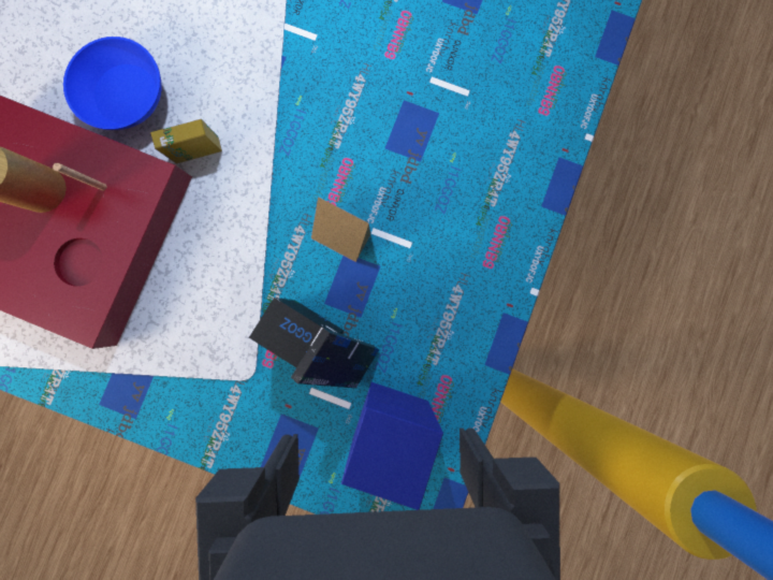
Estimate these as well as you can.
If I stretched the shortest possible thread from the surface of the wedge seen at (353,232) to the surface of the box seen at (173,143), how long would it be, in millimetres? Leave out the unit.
130
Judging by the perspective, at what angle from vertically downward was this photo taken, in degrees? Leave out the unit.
3
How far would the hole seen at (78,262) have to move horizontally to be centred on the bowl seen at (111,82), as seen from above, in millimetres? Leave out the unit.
187
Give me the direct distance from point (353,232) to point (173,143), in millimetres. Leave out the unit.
197
